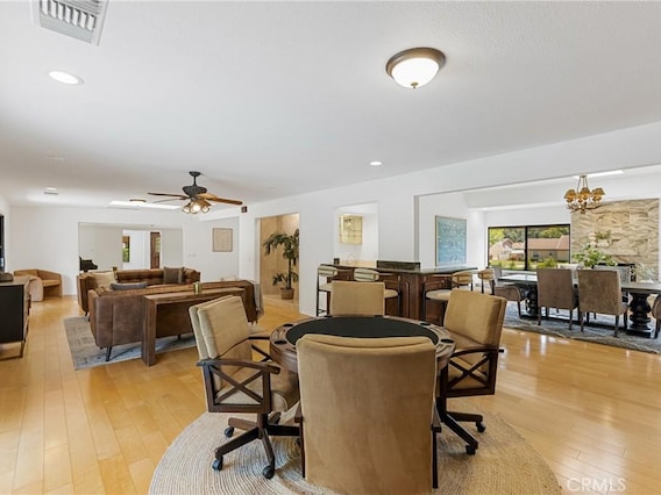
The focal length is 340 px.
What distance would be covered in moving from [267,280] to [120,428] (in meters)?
6.47

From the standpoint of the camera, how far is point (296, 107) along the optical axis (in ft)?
8.57

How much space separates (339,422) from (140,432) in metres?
1.81

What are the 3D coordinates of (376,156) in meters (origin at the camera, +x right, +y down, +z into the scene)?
(0.55, -1.09, 4.04)

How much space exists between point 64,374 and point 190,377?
133 centimetres

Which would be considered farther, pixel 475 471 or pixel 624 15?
pixel 475 471

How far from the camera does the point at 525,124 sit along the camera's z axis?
9.68 ft

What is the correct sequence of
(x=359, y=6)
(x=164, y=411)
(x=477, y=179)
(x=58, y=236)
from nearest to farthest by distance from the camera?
(x=359, y=6) < (x=164, y=411) < (x=477, y=179) < (x=58, y=236)

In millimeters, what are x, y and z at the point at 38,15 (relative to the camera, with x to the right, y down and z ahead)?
(-1317, -1050, 1557)

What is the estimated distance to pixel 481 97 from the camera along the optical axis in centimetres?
240

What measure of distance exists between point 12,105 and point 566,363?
576 centimetres

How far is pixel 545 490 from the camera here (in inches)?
72.7

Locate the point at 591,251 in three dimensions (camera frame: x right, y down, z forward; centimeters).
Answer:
(579, 9, 736)

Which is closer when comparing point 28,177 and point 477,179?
point 477,179

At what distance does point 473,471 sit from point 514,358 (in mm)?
2372

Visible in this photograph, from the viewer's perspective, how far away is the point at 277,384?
2.15 meters

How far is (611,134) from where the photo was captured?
122 inches

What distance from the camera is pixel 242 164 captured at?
4.45 meters

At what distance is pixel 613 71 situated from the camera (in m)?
2.03

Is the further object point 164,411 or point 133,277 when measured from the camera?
point 133,277

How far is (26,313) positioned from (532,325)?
24.4 ft

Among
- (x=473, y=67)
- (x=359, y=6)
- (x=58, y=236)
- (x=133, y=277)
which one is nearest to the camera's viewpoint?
(x=359, y=6)

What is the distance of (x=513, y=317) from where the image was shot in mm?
6152
